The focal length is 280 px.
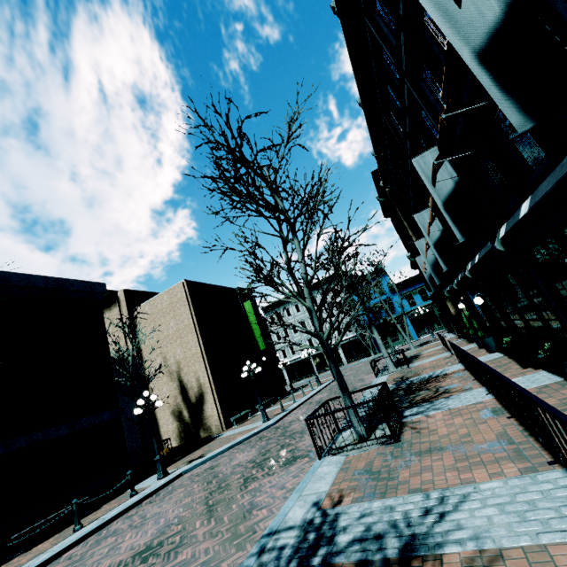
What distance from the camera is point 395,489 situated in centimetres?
470

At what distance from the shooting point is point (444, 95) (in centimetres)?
474

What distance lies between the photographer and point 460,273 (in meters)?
14.6

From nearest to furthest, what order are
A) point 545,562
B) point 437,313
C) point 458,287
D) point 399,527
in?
1. point 545,562
2. point 399,527
3. point 458,287
4. point 437,313

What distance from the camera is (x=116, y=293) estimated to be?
2530cm

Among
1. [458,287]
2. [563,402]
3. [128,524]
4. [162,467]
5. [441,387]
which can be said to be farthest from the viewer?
[458,287]

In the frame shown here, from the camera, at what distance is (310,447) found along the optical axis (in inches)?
358

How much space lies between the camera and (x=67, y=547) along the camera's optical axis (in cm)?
802

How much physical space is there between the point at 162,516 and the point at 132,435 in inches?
610

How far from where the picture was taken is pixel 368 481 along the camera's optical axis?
532cm

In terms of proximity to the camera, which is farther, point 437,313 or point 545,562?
point 437,313

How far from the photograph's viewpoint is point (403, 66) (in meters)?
8.64

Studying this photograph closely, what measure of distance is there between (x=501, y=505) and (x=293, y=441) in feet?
26.8

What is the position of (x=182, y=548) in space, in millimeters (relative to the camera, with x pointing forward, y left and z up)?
(5672, 2012, -5309)

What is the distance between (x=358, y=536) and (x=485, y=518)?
5.25ft

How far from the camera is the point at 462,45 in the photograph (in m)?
3.57

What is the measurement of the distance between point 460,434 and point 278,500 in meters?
4.09

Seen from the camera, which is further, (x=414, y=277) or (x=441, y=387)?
(x=414, y=277)

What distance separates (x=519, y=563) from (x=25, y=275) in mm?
17758

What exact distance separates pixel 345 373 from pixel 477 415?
2484 centimetres

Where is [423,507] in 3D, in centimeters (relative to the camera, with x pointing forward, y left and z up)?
(396, -195, -313)

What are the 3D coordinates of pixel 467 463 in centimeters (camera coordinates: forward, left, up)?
(466, -302, -296)
